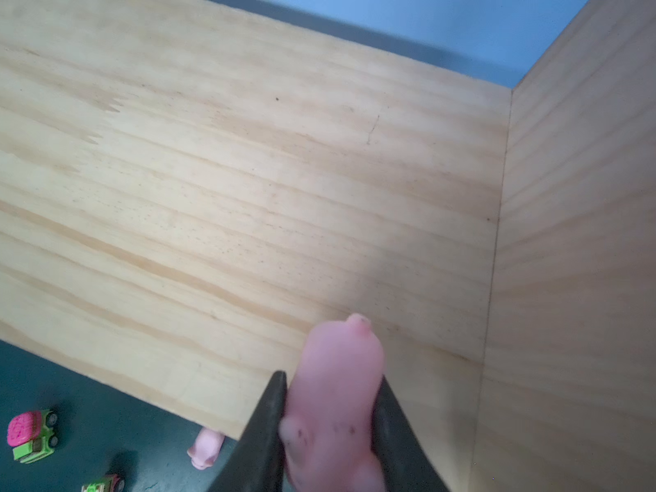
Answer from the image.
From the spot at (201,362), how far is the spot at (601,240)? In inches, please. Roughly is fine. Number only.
6
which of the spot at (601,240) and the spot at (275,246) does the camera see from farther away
spot at (275,246)
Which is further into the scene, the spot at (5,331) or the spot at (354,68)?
spot at (354,68)
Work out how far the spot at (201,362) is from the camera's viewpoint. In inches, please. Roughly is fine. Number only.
4
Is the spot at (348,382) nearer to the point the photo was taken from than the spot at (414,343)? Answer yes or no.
yes
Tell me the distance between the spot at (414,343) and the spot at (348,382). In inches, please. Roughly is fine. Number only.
2
